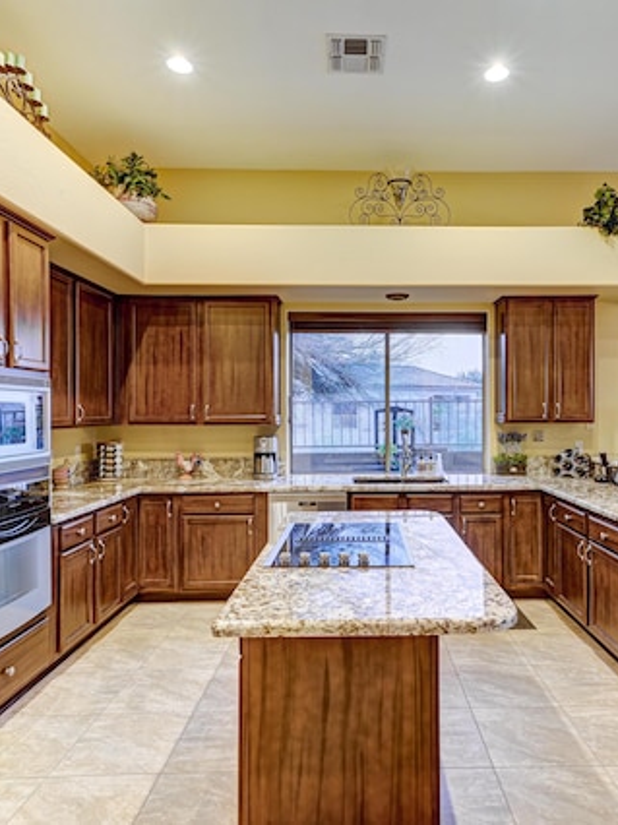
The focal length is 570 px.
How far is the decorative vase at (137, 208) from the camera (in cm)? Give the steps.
Opposite edges: (119, 202), (157, 204)
Physical size ~ 27.2 cm
Size in the image = sqrt((157 - 119)**2 + (204 - 202)**2) = 38 px
Depth = focal length * physical size / size in the image = 570 * 27.2 / 38 = 408.0 cm
